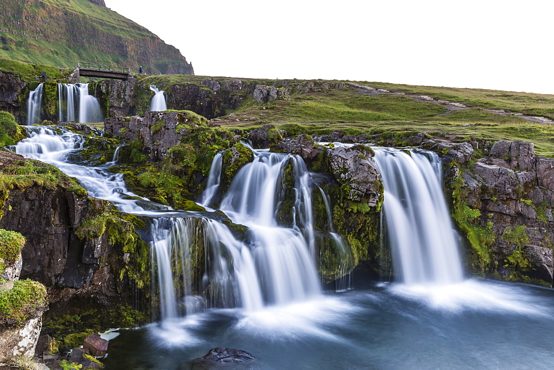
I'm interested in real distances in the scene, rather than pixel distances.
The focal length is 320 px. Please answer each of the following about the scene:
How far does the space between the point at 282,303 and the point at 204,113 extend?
39.5m

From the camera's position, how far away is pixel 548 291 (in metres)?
14.6

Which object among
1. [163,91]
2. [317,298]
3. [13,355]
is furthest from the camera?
[163,91]

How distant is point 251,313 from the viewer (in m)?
11.6

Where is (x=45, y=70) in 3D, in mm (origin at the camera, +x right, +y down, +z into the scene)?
(-27088, -13366, 37531)

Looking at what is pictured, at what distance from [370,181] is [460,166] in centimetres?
618

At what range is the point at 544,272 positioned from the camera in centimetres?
1492

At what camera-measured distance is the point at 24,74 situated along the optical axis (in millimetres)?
34656

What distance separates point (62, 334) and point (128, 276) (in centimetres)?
219

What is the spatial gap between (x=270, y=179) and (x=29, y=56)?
307 ft

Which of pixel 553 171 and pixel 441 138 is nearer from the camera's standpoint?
pixel 553 171

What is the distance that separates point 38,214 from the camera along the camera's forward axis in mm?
8633

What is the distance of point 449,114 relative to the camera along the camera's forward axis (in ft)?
115

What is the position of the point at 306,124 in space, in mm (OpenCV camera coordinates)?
(2533, -5137, 27453)

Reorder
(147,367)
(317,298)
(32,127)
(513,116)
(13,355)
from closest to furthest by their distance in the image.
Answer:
(13,355)
(147,367)
(317,298)
(32,127)
(513,116)

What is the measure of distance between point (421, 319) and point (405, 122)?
850 inches

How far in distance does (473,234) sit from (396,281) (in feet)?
15.5

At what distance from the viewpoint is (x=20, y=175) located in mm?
8625

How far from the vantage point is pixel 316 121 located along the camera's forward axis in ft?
104

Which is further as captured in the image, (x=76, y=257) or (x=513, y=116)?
(x=513, y=116)

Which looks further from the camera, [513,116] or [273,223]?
[513,116]

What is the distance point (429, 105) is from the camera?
129 feet

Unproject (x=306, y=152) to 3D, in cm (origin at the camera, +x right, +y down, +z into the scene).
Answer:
(157, -174, 1697)
